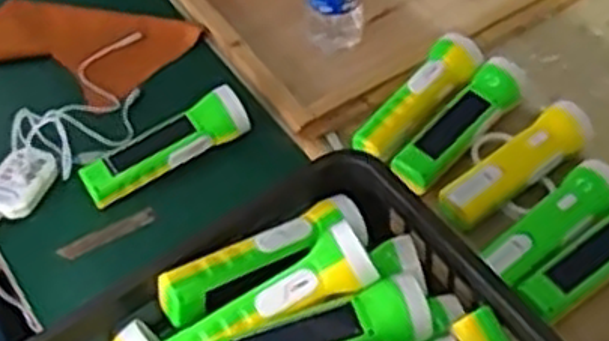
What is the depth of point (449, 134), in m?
0.925
